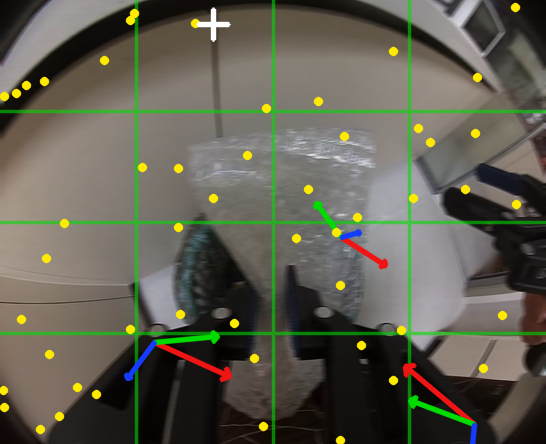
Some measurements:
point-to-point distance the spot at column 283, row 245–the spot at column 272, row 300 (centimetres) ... 3
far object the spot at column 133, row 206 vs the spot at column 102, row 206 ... spot at column 133, row 206
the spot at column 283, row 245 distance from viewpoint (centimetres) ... 13
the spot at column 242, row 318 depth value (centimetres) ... 8
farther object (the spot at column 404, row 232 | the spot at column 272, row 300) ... spot at column 404, row 232
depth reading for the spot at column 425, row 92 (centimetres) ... 24
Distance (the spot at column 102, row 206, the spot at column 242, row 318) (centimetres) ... 21
